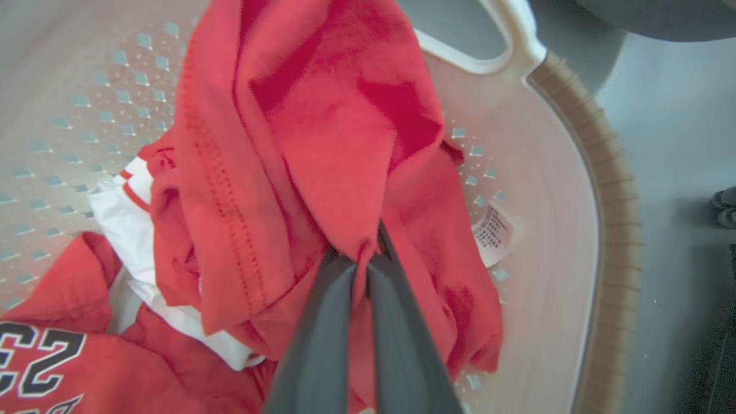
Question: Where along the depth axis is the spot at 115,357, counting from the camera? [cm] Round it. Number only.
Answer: 14

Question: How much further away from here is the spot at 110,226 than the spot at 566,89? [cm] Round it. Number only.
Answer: 6

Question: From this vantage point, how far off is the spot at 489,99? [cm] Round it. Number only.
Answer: 11

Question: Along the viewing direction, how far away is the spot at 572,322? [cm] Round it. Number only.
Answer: 9

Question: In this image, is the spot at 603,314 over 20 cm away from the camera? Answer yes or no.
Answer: no

